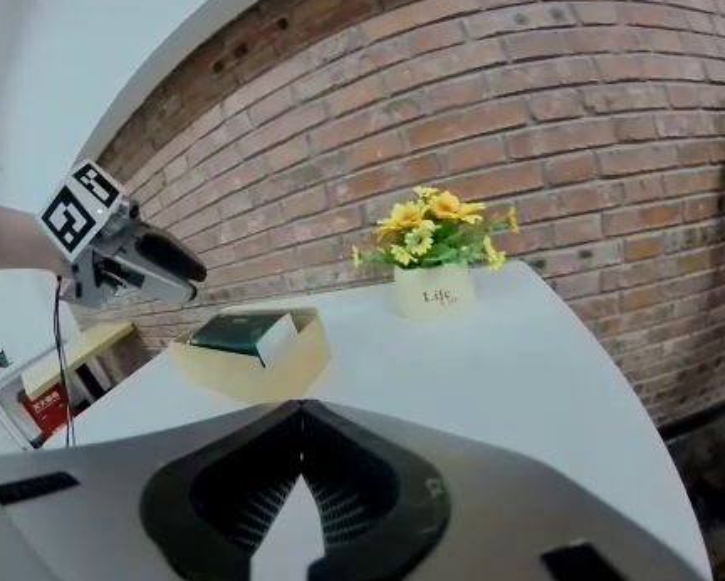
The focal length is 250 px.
Q1. Between pixel (482, 192) and the white flower pot, what's closest to the camera? Tell me briefly.
A1. Closer: the white flower pot

Q2. How far does pixel (333, 418) sit from pixel (116, 368)? Tell me briefly.
A2. Roughly 86.4 inches in a straight line.

Q3. What's the depth of pixel (205, 93) in this frame? Answer in a sentence.
A3. It's about 18.1 inches away.

